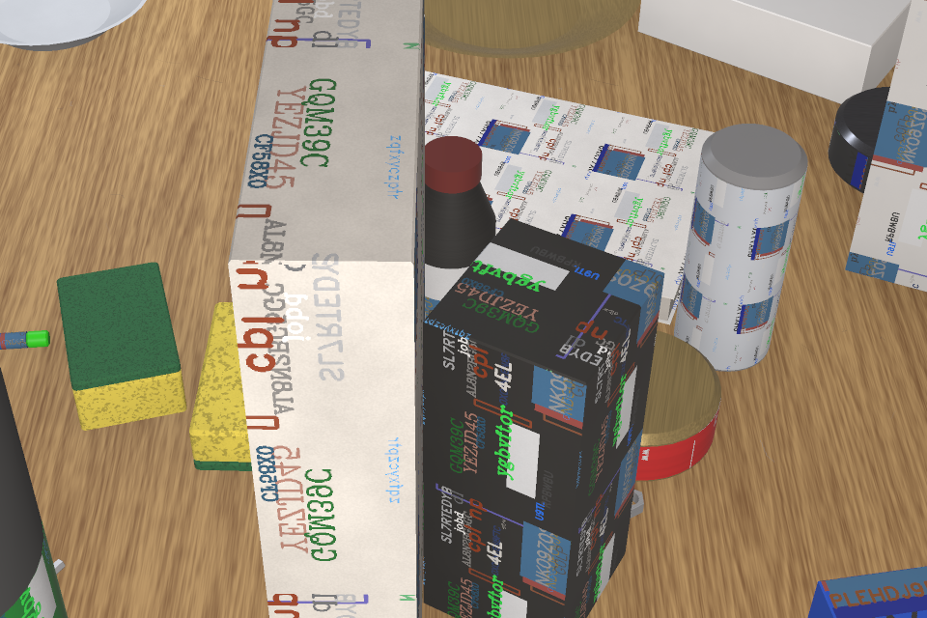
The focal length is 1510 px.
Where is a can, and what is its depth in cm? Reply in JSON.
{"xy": [740, 242], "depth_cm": 76.4}
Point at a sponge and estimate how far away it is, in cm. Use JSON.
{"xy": [120, 346], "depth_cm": 78.6}
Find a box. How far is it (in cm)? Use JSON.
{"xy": [533, 425], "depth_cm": 59.5}
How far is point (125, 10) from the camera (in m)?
1.071
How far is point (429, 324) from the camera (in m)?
0.589
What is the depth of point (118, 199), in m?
0.933
